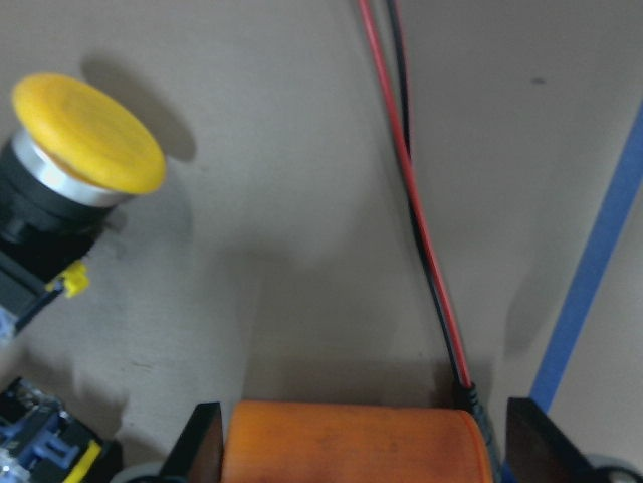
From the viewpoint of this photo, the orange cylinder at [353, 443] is 14.2 cm away.
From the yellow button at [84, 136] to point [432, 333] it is 12.3 cm.
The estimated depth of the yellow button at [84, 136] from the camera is 10.7 cm.
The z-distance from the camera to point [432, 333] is 16.4 cm.
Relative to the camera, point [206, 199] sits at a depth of 14.5 cm.
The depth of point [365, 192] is 14.6 cm.
